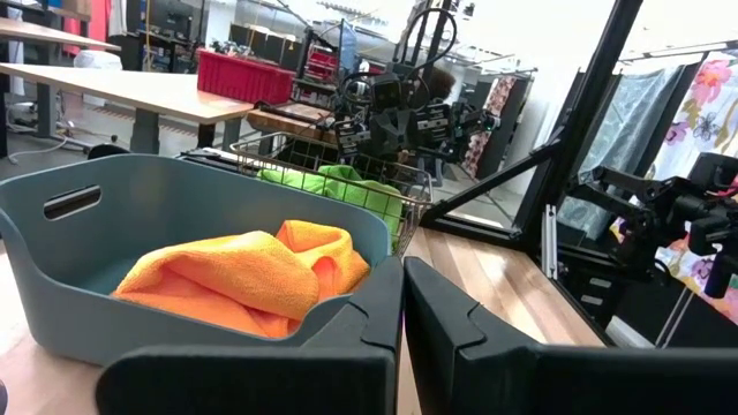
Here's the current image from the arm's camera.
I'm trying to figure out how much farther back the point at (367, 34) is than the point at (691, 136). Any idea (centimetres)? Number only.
271
